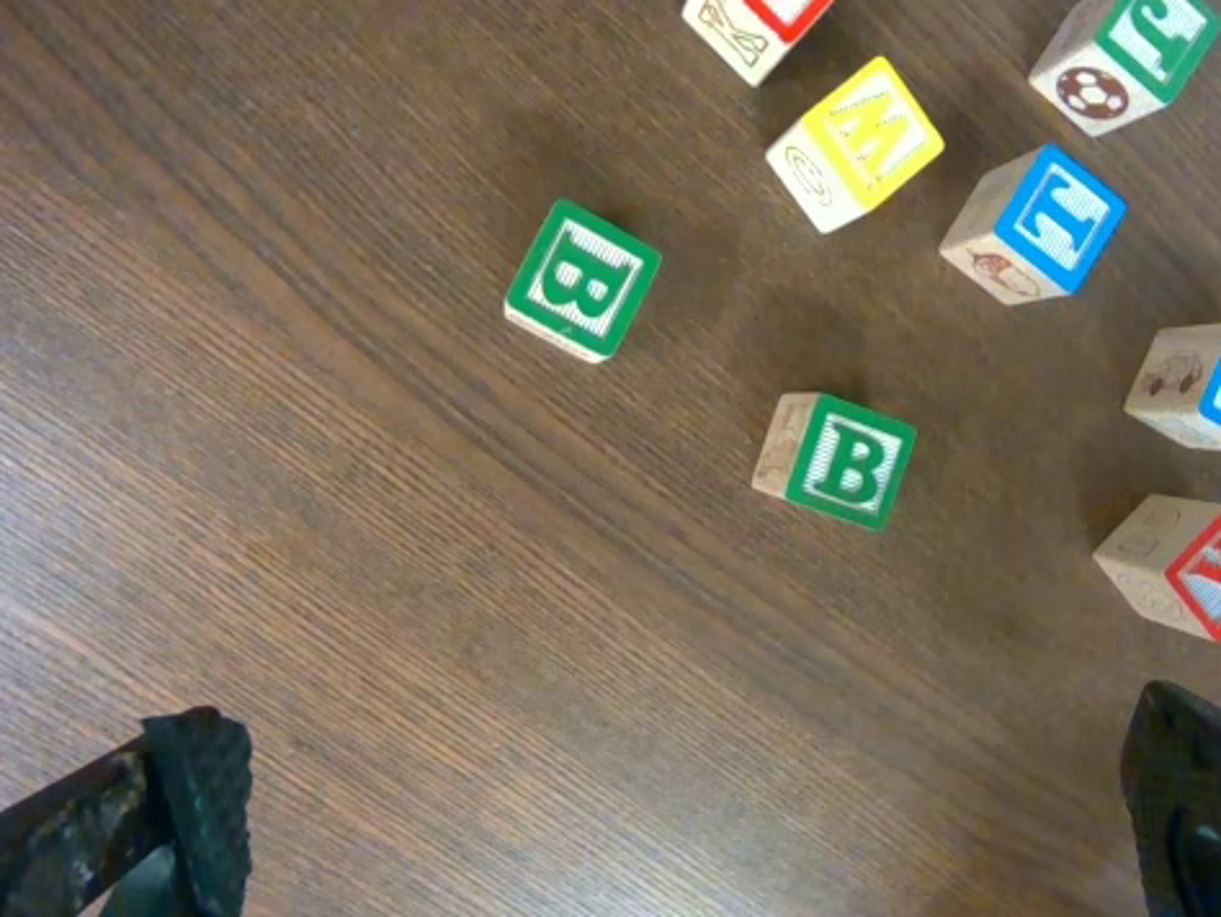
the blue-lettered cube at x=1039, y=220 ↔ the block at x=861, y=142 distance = 5.4 cm
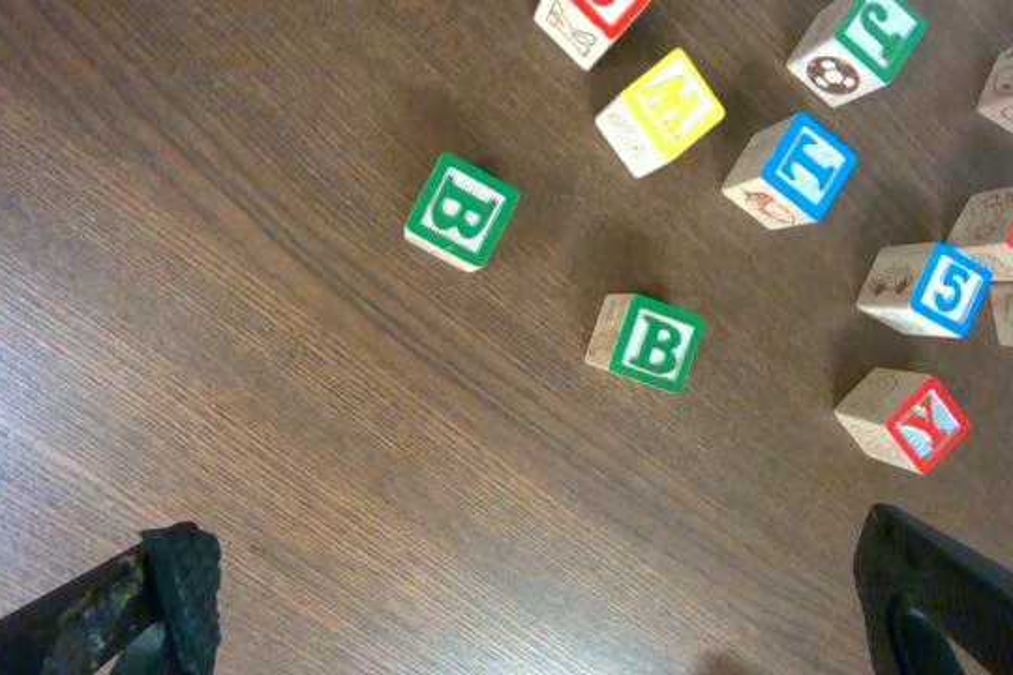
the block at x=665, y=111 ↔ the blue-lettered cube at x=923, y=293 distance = 12.7 cm
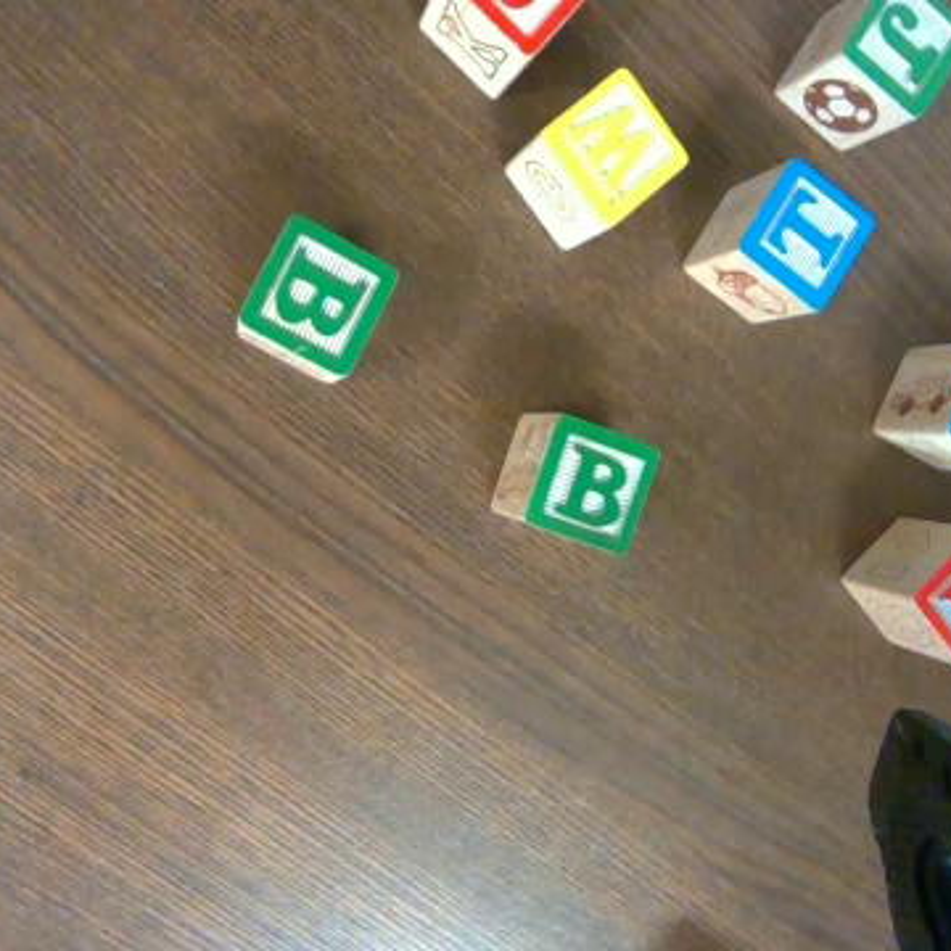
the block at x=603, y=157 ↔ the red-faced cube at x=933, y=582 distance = 15.1 cm
